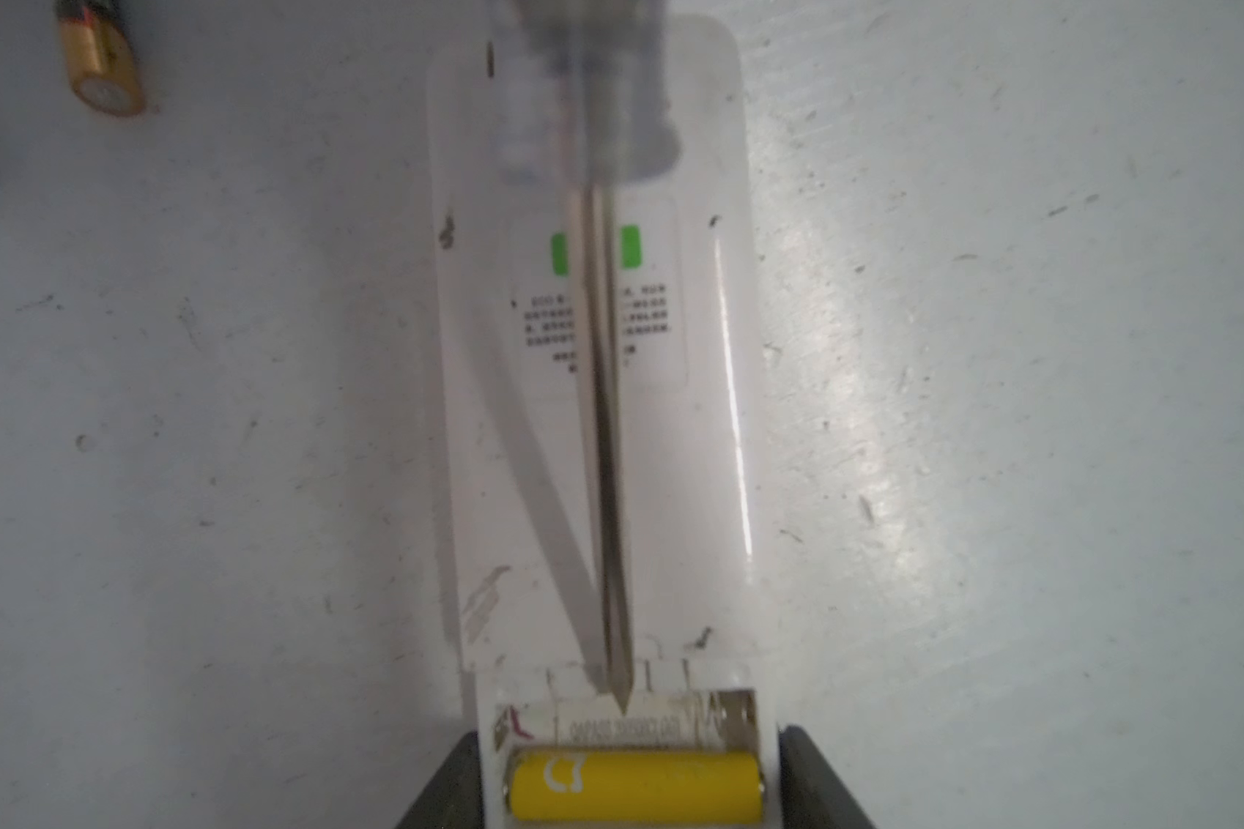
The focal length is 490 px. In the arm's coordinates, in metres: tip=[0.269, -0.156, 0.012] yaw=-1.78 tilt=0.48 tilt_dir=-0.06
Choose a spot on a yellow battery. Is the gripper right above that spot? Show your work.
Yellow battery: at (563, 783)
Going straight down, the gripper lands at: (616, 760)
Error right in the picture ≈ -0.007 m
Error up in the picture ≈ 0.006 m, after correcting for the viewing angle (in raw pixels, the point is below the landing spot)
Picture right, in the arm's axes = (cos(yaw), sin(yaw)) = (cos(-1.78), sin(-1.78)) = (-0.208, -0.978)
Picture up, in the arm's axes = (-sin(yaw), cos(yaw)) = (0.978, -0.208)
Move = error right · picture right + error up · picture up = -0.007 · (-0.208, -0.978) + 0.006 · (0.978, -0.208) = (0.007, 0.006) m
Goal = tip + move = (0.269, -0.156) + (0.007, 0.006) = (0.276, -0.150) m
Length of the move = √(0.007² + 0.006²) = 0.009 m
Lined up (within 0.02 m)? 0.009 < 0.02, so yes
